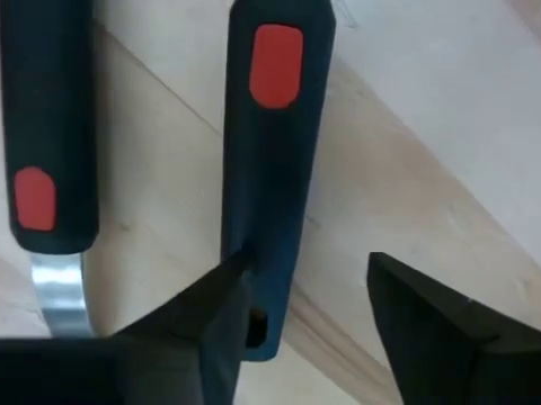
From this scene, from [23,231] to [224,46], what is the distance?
84 mm

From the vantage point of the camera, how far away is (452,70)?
0.365 feet

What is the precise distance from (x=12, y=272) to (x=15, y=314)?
19 millimetres

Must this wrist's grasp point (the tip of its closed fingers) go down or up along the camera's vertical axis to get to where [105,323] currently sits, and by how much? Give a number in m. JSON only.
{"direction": "down", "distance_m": 0.029}

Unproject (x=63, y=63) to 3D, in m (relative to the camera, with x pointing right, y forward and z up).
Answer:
(-0.057, 0.102, 0.039)

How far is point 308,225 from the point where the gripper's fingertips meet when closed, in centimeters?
2.3

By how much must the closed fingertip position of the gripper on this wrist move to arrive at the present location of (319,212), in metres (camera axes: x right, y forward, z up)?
(0.005, 0.019, 0.016)

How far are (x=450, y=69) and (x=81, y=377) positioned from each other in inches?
4.74

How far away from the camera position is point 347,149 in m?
0.12

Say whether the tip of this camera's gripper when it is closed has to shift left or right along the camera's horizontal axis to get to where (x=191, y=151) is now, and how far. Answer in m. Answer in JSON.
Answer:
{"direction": "left", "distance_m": 0.039}

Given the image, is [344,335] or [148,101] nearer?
[148,101]

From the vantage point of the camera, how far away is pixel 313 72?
0.09 m

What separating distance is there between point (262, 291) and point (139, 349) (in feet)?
0.26

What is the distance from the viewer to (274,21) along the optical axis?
0.09 m

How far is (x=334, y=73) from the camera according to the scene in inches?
4.50

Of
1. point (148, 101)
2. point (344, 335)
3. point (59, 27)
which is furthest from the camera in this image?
point (344, 335)

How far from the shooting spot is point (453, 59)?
0.11 metres

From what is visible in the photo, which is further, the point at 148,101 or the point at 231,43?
the point at 148,101

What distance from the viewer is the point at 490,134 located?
11.6cm

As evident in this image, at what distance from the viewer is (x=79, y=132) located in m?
0.11

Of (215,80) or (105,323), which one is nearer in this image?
(215,80)

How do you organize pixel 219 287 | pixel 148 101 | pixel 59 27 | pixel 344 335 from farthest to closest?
pixel 344 335, pixel 148 101, pixel 59 27, pixel 219 287

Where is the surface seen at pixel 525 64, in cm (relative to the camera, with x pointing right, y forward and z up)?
(7.7, 10.9, 4.2)

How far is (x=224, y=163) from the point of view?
10.4 cm

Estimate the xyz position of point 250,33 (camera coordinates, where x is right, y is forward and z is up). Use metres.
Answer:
(-0.005, 0.087, 0.040)

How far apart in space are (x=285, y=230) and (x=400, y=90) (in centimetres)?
5.7
